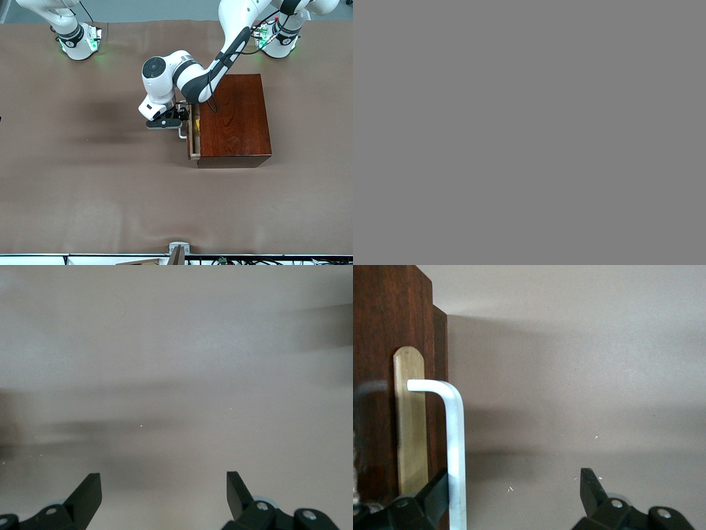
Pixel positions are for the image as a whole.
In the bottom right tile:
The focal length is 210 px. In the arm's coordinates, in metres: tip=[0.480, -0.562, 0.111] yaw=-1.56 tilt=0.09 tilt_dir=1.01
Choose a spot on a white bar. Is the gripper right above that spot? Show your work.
White bar: at (455, 452)
Going straight down, the gripper lands at: (530, 443)
Gap right in the picture ~ -0.036 m
Gap up in the picture ~ 0.030 m (measured in the arm's xy plane; from this camera angle, the point appears below the landing spot)
Picture right, in the arm's axes = (cos(yaw), sin(yaw)) = (cos(-1.56), sin(-1.56)) = (0.011, -1.000)
Picture up, in the arm's axes = (-sin(yaw), cos(yaw)) = (1.000, 0.011)
Move = gap right * picture right + gap up * picture up = -0.036 * (0.011, -1.000) + 0.030 * (1.000, 0.011) = (0.030, 0.036) m
Target = tip + move = (0.480, -0.562) + (0.030, 0.036) = (0.510, -0.526) m
Distance to move = sqrt(0.030**2 + 0.036**2) = 0.047 m
Lined up (within 0.02 m)? 0.047 >= 0.02, so no
